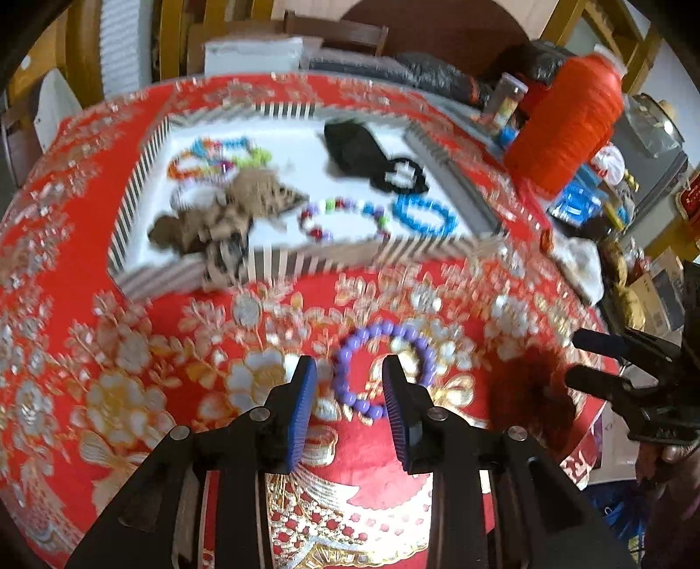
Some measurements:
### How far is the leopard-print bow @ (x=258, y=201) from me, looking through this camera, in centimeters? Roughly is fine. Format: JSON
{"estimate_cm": 18}

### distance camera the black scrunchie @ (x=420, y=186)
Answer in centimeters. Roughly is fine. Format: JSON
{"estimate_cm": 27}

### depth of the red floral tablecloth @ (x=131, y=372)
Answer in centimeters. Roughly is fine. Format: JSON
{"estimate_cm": 12}

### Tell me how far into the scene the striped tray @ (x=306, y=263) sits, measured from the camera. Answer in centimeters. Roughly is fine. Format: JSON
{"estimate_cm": 17}

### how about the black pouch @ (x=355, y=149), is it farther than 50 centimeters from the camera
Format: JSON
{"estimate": false}

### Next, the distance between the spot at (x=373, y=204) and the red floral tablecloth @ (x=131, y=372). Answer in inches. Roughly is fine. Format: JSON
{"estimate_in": 9}

